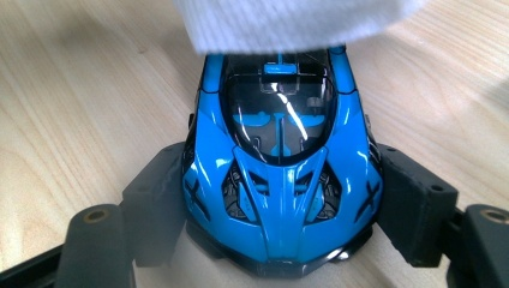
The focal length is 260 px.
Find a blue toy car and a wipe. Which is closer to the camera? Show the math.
Blue toy car: pixel (281, 171), depth ≈ 7.5 cm
Wipe: pixel (232, 27), depth ≈ 11.2 cm
Depths: 7.5 < 11.2
Answer: blue toy car
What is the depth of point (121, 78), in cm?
13.9
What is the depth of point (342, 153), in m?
0.077
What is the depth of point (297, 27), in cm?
11.2
